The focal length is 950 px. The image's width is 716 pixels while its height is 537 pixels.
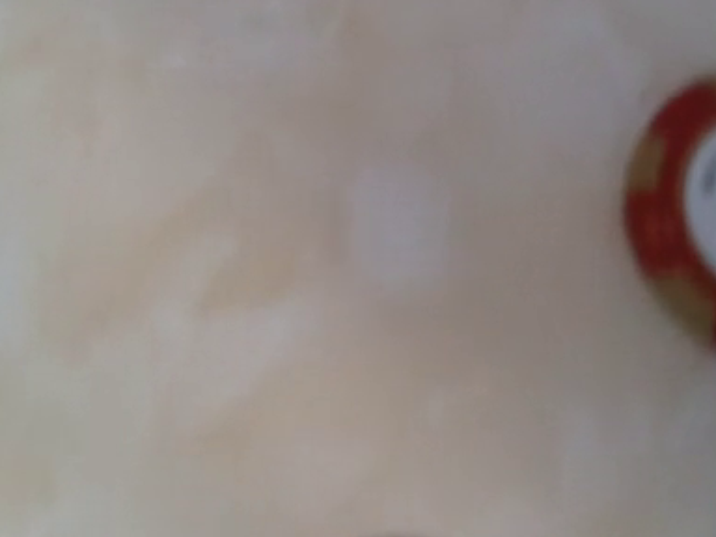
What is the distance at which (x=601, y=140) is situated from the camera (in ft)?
0.386

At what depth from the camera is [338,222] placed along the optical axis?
116 millimetres

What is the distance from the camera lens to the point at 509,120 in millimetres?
119

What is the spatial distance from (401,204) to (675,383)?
1.55 inches

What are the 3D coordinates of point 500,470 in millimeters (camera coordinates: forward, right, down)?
(106, 16, 23)

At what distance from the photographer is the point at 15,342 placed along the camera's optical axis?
0.371 feet

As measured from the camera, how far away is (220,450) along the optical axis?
108mm

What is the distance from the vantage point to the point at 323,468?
0.107 m

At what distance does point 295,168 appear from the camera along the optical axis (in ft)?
0.389

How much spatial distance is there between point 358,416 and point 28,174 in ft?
0.175

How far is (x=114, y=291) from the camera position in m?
0.115

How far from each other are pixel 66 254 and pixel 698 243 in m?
0.078

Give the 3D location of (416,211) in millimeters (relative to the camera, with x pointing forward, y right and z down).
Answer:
(116, 7, -7)

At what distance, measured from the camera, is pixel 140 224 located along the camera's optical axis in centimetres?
11.7

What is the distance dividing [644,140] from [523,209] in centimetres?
1.8

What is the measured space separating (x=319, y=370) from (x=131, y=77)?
47 mm

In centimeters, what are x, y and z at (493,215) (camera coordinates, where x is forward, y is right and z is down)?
(11.5, 1.7, -0.6)
